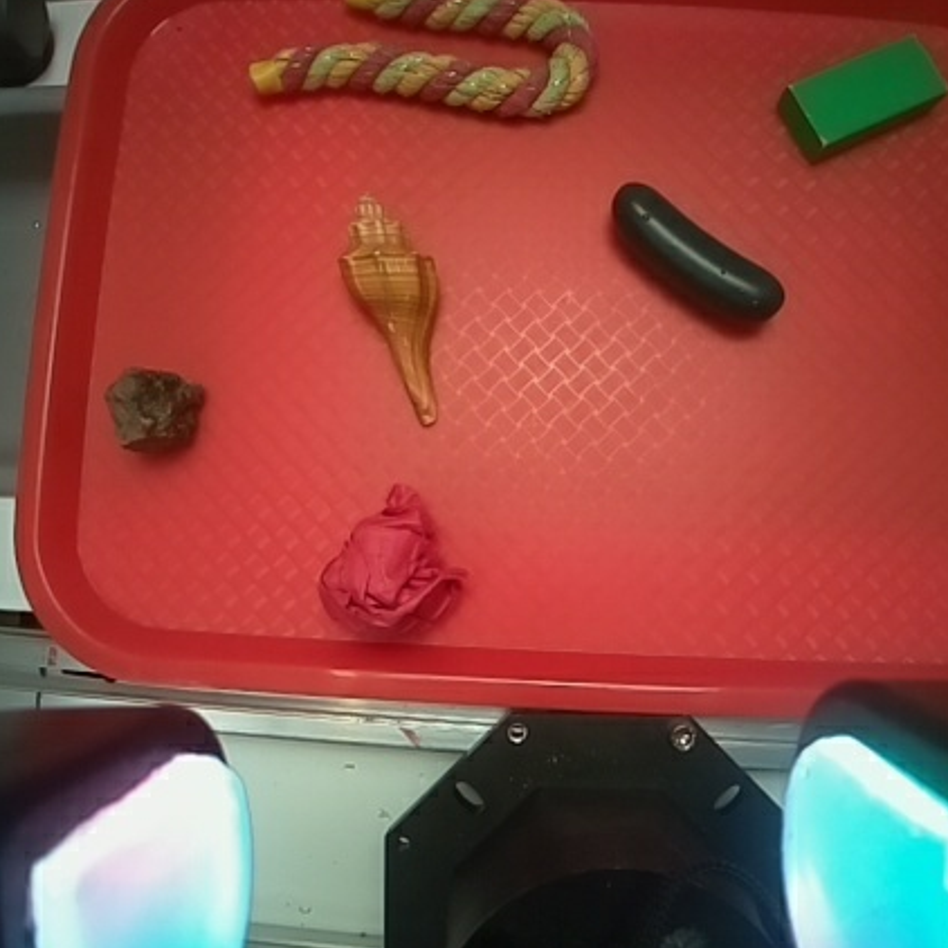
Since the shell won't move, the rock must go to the right in the image to meet it.
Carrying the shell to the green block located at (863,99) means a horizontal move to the right in the frame.
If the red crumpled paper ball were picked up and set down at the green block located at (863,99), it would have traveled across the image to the right.
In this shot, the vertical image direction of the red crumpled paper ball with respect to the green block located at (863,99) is down.
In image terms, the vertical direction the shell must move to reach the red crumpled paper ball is down.
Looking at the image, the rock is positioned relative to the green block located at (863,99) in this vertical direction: down.
